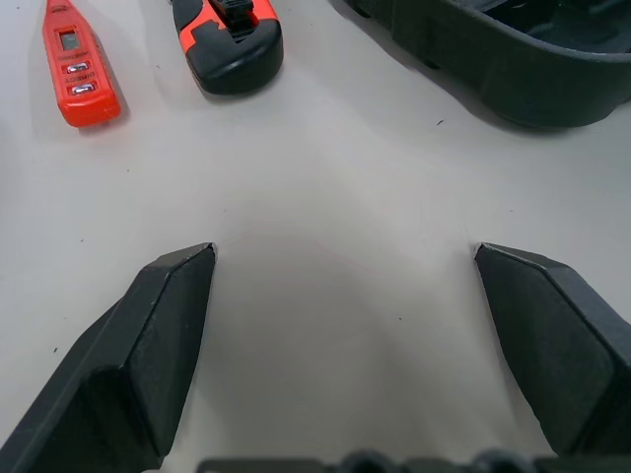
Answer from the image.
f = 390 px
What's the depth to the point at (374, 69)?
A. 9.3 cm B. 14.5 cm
B.
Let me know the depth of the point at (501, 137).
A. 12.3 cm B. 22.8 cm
A.
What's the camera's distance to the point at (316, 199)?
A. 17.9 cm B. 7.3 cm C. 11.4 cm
C.
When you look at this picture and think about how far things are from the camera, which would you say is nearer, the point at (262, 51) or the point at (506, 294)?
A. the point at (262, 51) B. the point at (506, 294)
B.
